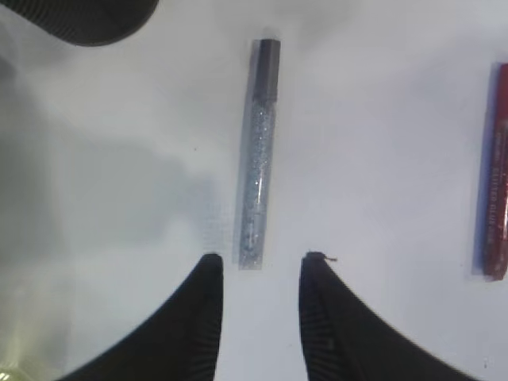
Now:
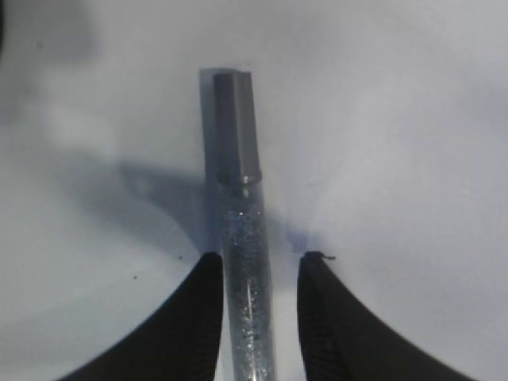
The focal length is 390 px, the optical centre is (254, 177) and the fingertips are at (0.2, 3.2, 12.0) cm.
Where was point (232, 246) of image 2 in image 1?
[255, 133]
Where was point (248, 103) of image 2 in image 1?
[277, 57]
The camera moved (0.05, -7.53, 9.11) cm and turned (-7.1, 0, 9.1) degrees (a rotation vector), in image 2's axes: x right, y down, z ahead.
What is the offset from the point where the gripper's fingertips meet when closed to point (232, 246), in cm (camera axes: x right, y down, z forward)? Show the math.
In image 1: (255, 133)
Lens distortion: small
With the camera's turn undone = (255, 133) rotated by (7.1, 0, -9.1) degrees = (244, 84)
Parallax in y = 84 - 246 = -162 px
Pixels from centre = 84 - 177 = -93 px
Depth = (focal length · move down - pixels from centre · move ahead) / parallax = (390 · (-7.53) - (-93) · 9.11) / (-162) = (-2936.7 - (-847.23)) / (-162) = -2089.47 / (-162) = 12.9 cm
Right of the camera = (x - centre x) · depth / focal length = (232 - 254) · 12.9 / 390 = -0.7 cm
Down from the camera = (y - centre y) · depth / focal length = (246 - 177) · 12.9 / 390 = 2.3 cm
Offset = (right, down, depth) - fingertips = (-0.7, 2.3, 12.9) - (0.2, 3.2, 12.0) = (-0.9, -0.9, 0.9) cm
Between the fingers? maybe
